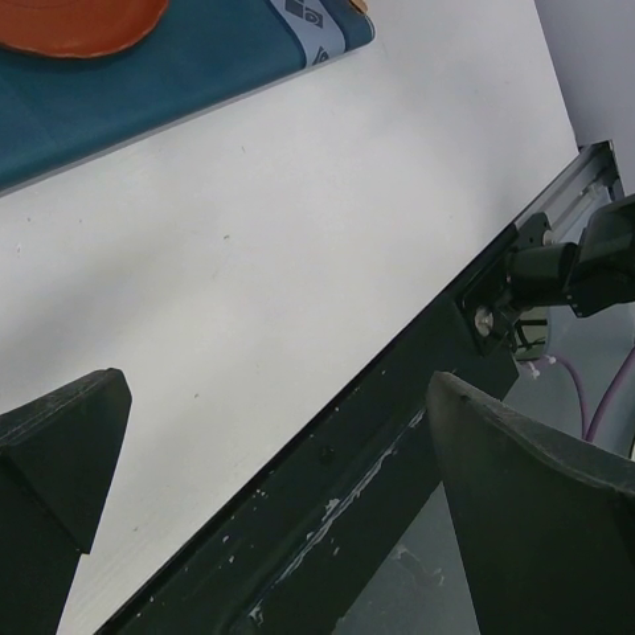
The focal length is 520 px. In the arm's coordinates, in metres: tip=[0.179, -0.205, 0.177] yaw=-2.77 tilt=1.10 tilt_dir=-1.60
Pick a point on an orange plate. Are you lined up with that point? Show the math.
Orange plate: pixel (42, 27)
Where the gripper would land if it went straight down: (96, 368)
Offset right in the picture ≈ -0.038 m
Offset up in the picture ≈ 0.178 m
Picture right, in the arm's axes = (cos(yaw), sin(yaw)) = (cos(-2.77), sin(-2.77)) = (-0.932, -0.363)
Picture up, in the arm's axes = (-sin(yaw), cos(yaw)) = (0.363, -0.932)
Move = offset right * picture right + offset up * picture up = -0.038 * (-0.932, -0.363) + 0.178 * (0.363, -0.932) = (0.100, -0.152) m
Goal = tip + move = (0.179, -0.205) + (0.100, -0.152) = (0.279, -0.357) m
Distance to move = sqrt(0.100^2 + (-0.152)^2) = 0.182 m
Lined up (within 0.02 m)? 0.182 >= 0.02, so no
